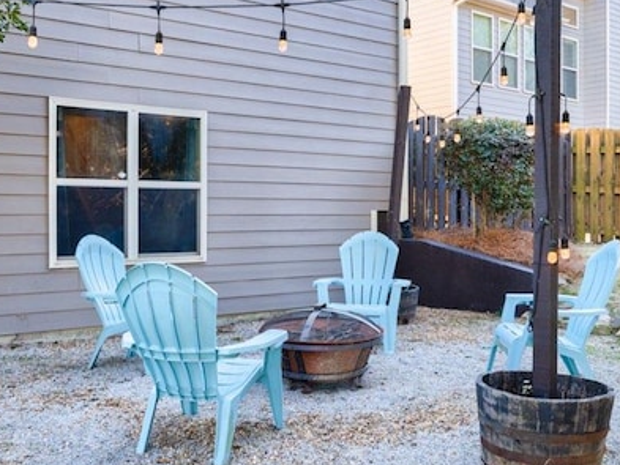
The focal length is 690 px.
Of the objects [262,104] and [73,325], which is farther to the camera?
[262,104]

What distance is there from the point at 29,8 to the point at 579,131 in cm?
837

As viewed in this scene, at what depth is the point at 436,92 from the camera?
13.7 metres

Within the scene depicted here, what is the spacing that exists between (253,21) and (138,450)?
4.68 m

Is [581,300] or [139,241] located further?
[139,241]

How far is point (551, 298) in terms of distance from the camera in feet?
9.14

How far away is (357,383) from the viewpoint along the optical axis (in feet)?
14.3

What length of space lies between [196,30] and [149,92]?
773 millimetres

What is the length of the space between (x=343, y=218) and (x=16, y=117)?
11.2 ft

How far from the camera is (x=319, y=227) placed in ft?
23.9

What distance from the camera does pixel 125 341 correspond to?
3730 millimetres

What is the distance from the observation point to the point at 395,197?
24.6 feet

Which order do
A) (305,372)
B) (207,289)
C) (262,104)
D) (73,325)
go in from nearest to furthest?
(207,289), (305,372), (73,325), (262,104)

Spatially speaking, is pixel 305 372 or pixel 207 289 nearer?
pixel 207 289

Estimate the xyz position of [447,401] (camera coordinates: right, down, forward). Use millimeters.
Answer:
(801, 986, 4029)

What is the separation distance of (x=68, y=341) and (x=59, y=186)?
50.2 inches

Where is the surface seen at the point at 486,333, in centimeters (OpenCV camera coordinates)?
(158, 90, 617)

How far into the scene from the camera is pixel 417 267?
7.59 metres

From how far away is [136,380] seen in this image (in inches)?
178

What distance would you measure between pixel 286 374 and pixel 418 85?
35.8 ft

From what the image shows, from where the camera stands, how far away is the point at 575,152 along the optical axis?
35.4 ft

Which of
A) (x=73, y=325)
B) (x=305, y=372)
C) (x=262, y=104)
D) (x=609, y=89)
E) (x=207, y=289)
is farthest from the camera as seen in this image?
(x=609, y=89)

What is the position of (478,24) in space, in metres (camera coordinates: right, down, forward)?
(3.35, -4.13, 13.79)
